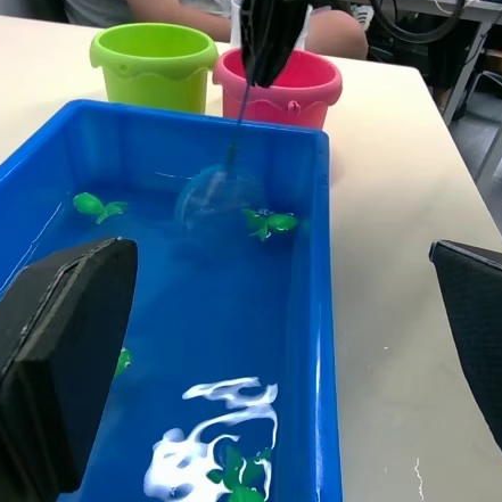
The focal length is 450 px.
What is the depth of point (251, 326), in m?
0.266
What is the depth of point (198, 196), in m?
0.339
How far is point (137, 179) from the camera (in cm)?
35.3
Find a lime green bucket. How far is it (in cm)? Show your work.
Pixel: (154, 60)
Edges: (89, 56), (207, 72)
Apparent size = √((207 − 89)² + (72 − 56)²) = 119 px
Physical size ≈ 10.4 cm
Distance from the camera = focal length × physical size ÷ apparent size = 450 × 10.4 ÷ 119 = 39.3 cm
